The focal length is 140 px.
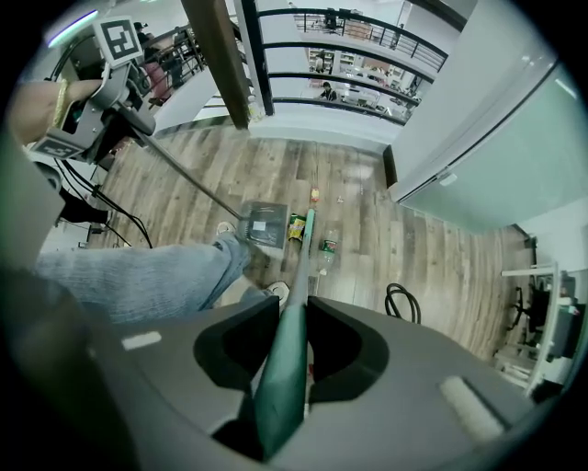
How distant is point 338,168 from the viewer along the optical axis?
0.886 metres

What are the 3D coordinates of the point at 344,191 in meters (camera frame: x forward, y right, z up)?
(0.848, 0.329, 0.257)

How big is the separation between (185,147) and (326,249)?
60.21 inches

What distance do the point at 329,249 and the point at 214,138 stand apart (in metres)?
1.311

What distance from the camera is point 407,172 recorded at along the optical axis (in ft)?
2.123

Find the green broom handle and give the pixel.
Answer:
(285, 367)

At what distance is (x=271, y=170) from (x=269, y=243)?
19.42 inches

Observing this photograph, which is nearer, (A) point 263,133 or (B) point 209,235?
(B) point 209,235

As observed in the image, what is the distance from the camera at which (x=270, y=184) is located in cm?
87.1

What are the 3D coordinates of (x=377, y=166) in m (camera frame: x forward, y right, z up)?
(0.891, 0.620, 0.490)

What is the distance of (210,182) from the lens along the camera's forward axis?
89.4 centimetres

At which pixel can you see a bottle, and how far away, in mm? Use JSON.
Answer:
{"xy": [328, 246], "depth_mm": 751}

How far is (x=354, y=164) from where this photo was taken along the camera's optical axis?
894mm

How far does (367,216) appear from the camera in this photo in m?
0.810

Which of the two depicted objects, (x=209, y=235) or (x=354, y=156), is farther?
(x=354, y=156)

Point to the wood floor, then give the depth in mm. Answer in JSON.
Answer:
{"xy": [367, 229], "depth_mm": 792}

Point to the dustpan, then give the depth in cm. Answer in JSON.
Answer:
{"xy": [265, 224], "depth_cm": 81.7}

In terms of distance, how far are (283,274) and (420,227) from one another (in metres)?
0.992

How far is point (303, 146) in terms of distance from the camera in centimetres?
93.4

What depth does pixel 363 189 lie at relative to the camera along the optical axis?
850 millimetres
